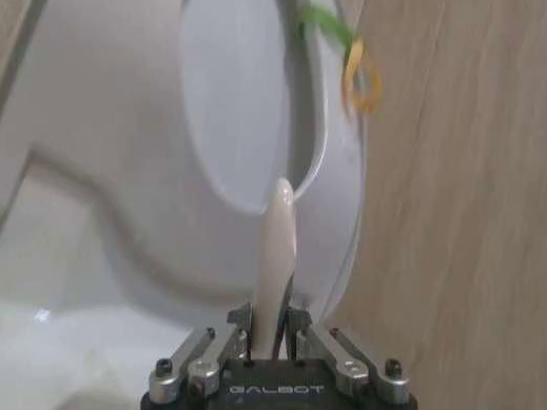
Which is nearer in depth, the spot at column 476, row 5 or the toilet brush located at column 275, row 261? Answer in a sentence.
The toilet brush located at column 275, row 261 is nearer.
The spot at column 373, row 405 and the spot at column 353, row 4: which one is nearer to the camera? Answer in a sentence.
It's the spot at column 373, row 405.
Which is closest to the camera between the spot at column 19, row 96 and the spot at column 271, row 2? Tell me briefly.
the spot at column 19, row 96
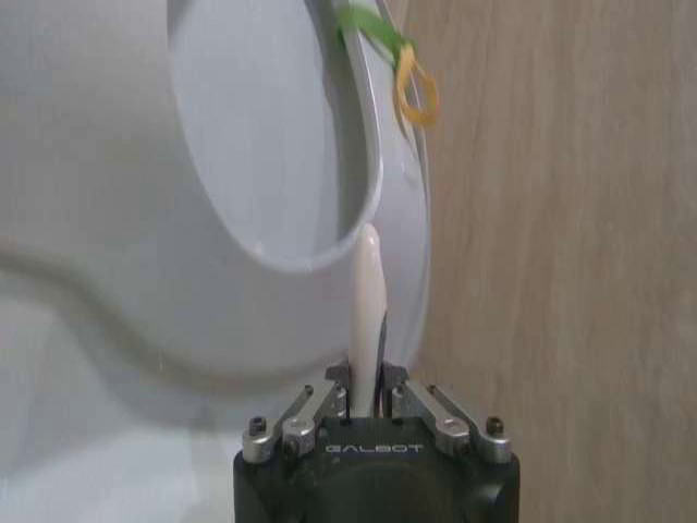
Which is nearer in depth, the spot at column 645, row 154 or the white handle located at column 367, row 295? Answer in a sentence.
The white handle located at column 367, row 295 is nearer.
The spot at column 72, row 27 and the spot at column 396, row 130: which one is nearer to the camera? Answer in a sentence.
It's the spot at column 72, row 27.
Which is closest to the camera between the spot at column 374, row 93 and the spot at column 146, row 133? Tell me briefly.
the spot at column 146, row 133
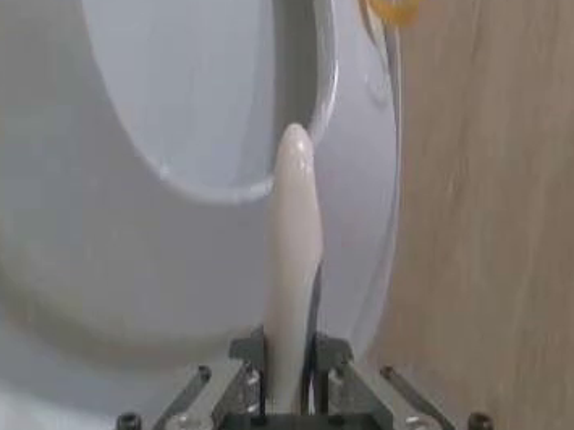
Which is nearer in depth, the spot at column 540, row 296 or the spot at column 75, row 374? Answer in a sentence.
The spot at column 75, row 374 is nearer.
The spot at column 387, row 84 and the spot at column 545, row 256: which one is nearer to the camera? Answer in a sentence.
It's the spot at column 387, row 84.
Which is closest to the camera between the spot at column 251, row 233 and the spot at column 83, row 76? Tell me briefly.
the spot at column 83, row 76
